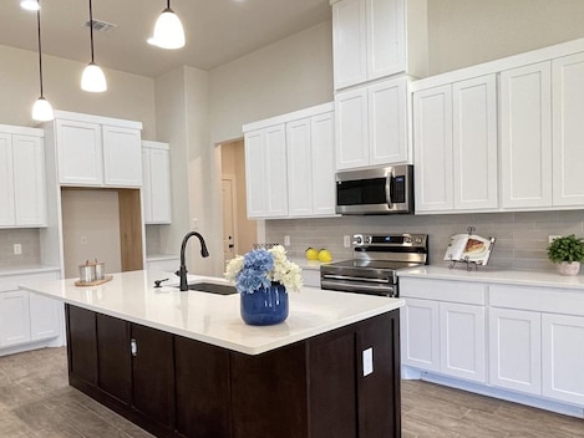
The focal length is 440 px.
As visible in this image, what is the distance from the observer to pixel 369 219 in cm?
447

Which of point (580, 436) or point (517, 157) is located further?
point (517, 157)

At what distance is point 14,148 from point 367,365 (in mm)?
4384

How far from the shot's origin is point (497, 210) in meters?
3.39

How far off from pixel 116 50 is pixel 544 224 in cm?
483

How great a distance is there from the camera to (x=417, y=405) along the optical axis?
3.20m

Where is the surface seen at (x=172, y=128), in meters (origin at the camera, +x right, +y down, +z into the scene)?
(-1.66, -1.25, 6.08)

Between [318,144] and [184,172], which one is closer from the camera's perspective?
[318,144]

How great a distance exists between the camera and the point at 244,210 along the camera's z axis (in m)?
7.48

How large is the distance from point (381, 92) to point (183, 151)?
2975mm

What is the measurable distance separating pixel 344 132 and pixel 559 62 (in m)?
1.68

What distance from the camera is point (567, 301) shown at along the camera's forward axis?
288 cm

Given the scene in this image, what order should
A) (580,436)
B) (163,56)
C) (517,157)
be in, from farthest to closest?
1. (163,56)
2. (517,157)
3. (580,436)

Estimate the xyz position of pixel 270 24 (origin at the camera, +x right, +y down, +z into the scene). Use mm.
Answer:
(-237, -2083, 4807)

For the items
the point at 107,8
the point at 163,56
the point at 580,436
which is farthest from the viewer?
the point at 163,56

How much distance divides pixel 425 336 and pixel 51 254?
3.99m

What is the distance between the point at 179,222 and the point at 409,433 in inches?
163

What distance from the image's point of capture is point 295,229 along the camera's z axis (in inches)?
204

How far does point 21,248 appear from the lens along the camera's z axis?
4943 millimetres

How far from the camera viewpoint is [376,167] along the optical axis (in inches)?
155

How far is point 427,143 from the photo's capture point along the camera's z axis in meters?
3.71

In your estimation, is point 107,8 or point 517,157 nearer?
point 517,157

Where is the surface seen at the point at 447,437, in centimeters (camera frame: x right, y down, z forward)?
(94, 133, 273)
